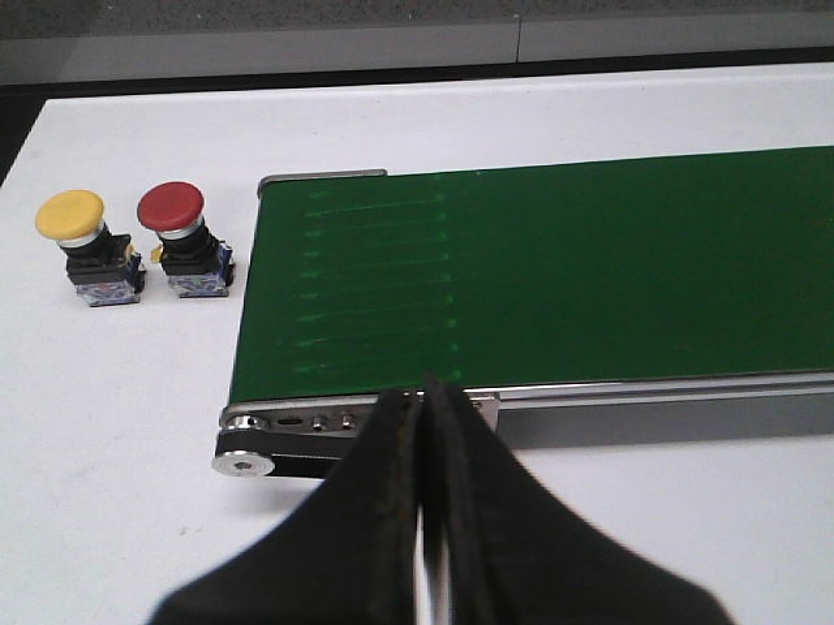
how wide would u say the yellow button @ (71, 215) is Probably around 1.4 inches.
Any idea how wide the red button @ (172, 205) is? The red button @ (172, 205): about 1.5 inches.
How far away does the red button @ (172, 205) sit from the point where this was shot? Approximately 14.8 inches.
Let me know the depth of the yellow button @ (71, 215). I'd say 14.7 inches.
